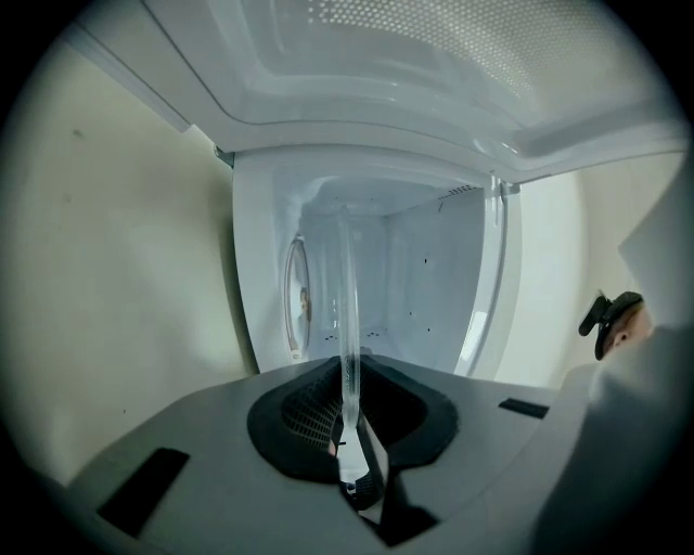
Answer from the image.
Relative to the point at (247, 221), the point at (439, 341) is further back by ten centimetres.
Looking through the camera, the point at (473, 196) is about twelve centimetres away.
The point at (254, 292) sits eleven centimetres from the camera.
